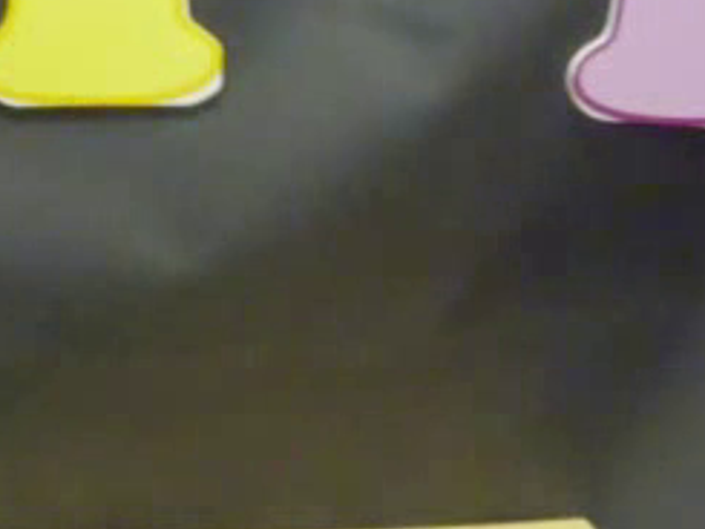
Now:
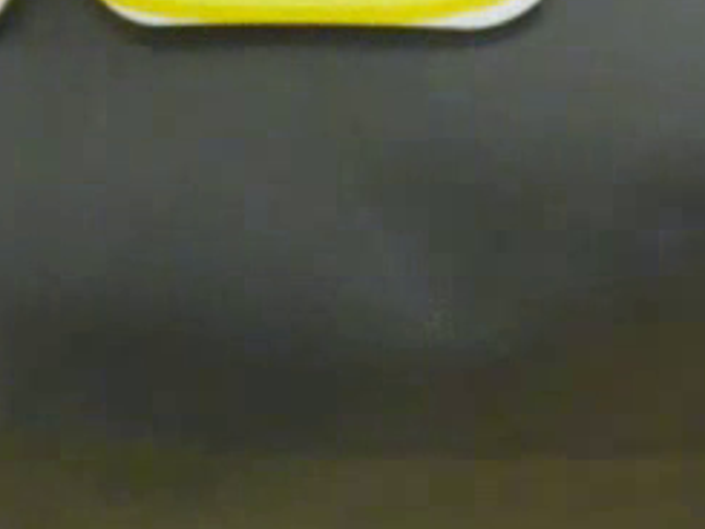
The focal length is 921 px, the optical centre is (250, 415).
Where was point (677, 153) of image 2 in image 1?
[298, 163]
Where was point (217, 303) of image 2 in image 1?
[45, 265]
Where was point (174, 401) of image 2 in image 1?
[18, 331]
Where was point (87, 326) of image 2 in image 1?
out of view
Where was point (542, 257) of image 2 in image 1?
[228, 226]
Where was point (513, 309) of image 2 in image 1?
[214, 258]
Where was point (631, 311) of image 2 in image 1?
[283, 255]
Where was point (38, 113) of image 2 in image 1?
out of view
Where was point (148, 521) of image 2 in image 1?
out of view
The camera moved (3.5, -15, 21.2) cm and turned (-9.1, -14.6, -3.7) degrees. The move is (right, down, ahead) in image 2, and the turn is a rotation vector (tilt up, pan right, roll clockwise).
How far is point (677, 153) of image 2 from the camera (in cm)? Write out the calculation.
Same point in image 1: (298, 163)
Lens distortion: too large to triangulate
Depth ≈ 25.9 cm
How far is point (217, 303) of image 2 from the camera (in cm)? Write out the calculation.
Same point in image 1: (45, 265)
Lens distortion: too large to triangulate
Depth ≈ 32.7 cm
